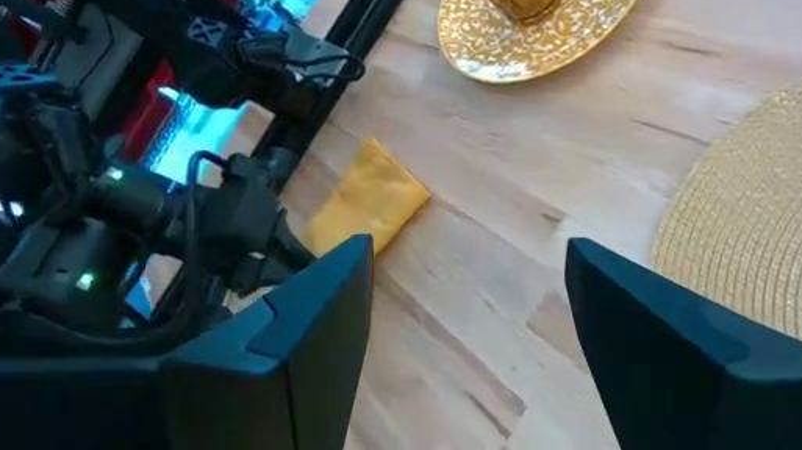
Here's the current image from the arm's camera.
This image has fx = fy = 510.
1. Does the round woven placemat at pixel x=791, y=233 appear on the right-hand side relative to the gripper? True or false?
True
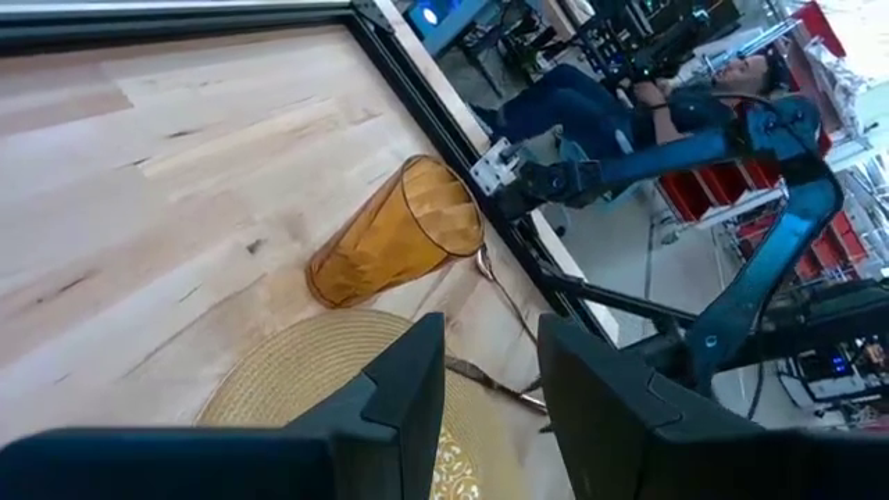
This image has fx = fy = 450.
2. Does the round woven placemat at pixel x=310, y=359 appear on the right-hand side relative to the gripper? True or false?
False
